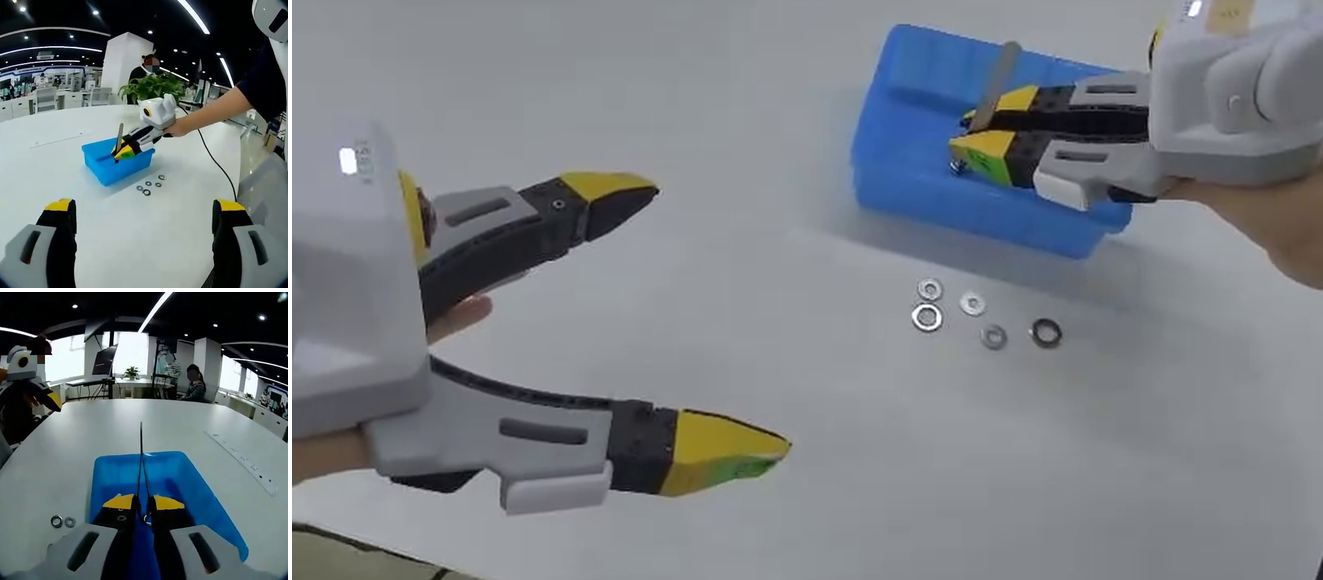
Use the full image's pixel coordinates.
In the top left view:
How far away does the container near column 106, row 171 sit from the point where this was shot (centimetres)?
24 cm
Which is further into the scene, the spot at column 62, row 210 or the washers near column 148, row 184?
the washers near column 148, row 184
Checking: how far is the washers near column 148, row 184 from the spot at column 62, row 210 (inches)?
9 in
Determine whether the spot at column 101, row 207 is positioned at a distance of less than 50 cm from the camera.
yes
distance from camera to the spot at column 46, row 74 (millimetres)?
3775 mm
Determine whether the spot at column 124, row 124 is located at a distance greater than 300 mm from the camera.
yes
